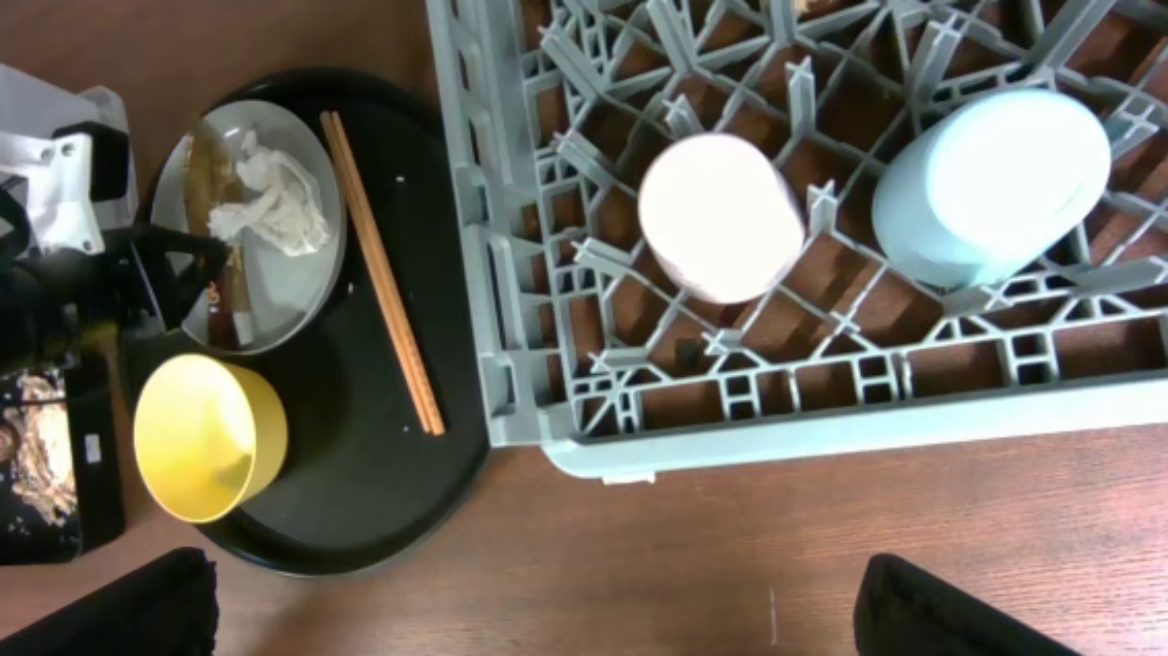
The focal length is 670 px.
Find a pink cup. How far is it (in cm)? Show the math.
Pixel: (719, 215)
Edge pixels: (655, 254), (785, 183)
Apparent span = √((785 - 655)² + (254 - 183)²) = 148 px
True span ≈ 6.0 cm
Distance = focal length × true span / apparent span = 670 × 6.0 / 148 = 27.2 cm
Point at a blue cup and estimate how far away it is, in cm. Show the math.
Pixel: (995, 182)
Edge pixels: (946, 119), (1039, 258)
Apparent span = √((1039 - 946)² + (258 - 119)²) = 167 px
True span ≈ 6.4 cm
Distance = focal length × true span / apparent span = 670 × 6.4 / 167 = 25.7 cm
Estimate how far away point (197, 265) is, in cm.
46.3
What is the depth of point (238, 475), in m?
0.514
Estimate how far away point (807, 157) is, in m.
0.357
